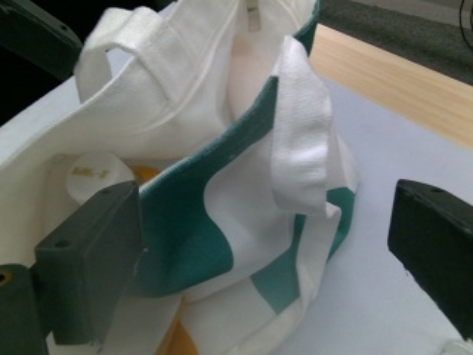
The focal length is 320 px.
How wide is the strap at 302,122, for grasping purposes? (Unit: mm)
23 millimeters
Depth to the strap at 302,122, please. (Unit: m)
0.129 meters
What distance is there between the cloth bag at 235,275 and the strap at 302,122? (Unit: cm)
12.5 centimeters
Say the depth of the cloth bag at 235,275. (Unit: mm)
214 millimeters
